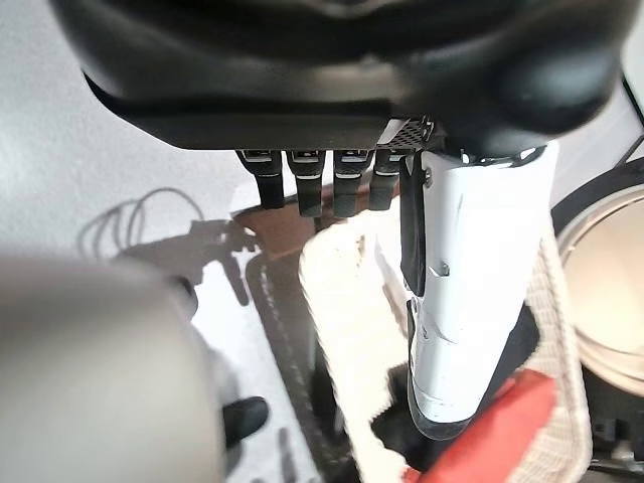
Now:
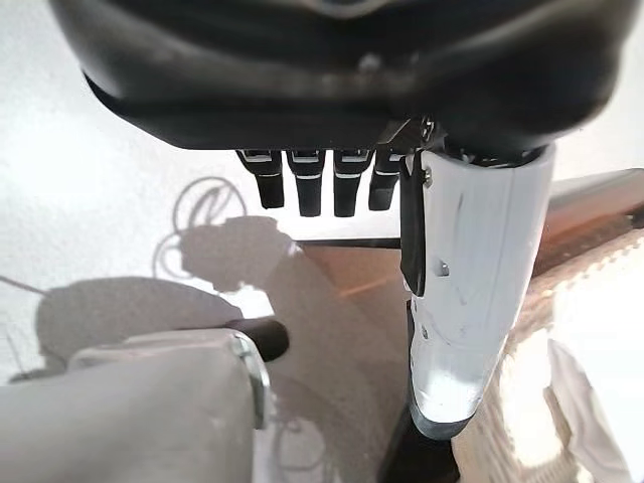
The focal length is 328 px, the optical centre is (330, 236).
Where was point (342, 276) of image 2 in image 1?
[283, 223]
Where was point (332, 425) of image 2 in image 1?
[285, 342]
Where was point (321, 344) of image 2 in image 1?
[270, 280]
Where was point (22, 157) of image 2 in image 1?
out of view
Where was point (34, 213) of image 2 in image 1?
out of view
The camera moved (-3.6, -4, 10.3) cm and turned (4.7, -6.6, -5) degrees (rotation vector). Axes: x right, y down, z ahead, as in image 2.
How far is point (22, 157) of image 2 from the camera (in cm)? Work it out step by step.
In image 1: out of view, so can't triangulate
Estimated depth: about 39.8 cm
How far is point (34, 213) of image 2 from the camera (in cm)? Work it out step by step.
In image 1: out of view, so can't triangulate
Estimated depth: about 39.5 cm
